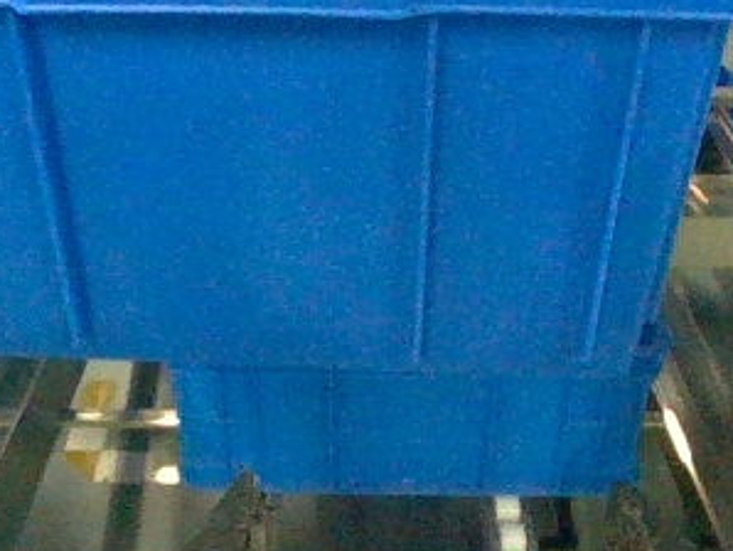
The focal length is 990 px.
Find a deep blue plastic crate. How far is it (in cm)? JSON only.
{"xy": [308, 426], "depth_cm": 86.3}
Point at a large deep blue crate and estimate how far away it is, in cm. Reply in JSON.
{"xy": [276, 67], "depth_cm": 32.4}
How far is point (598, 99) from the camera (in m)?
0.329
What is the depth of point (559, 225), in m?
0.360
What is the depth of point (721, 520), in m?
0.895
